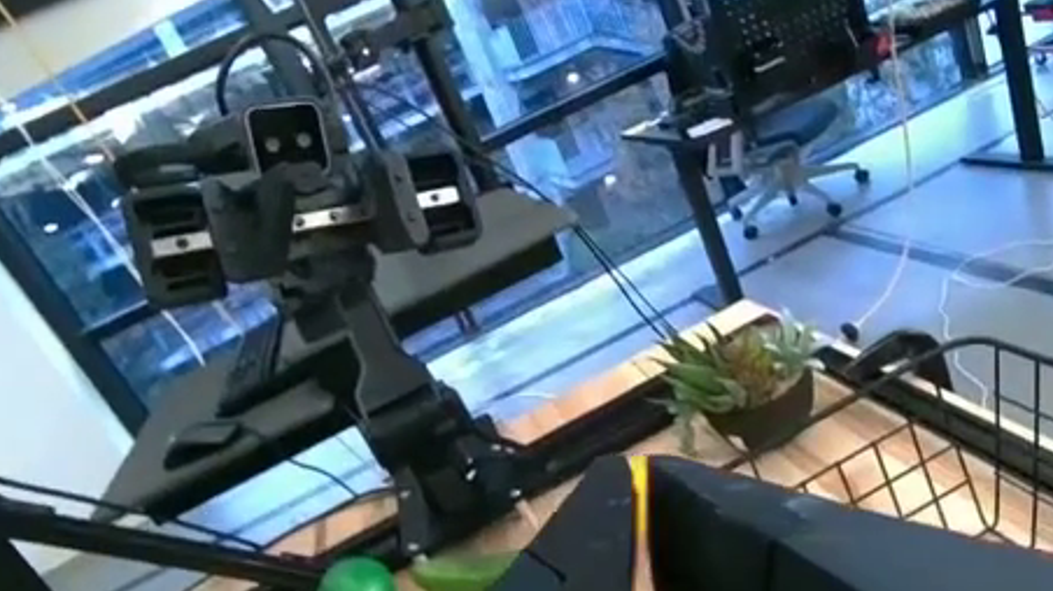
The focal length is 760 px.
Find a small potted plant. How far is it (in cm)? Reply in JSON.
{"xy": [739, 380], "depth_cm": 60.8}
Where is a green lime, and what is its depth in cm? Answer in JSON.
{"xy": [357, 587], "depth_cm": 61.8}
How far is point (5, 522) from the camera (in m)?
0.61
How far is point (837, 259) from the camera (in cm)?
311.3
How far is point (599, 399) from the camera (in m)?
0.84
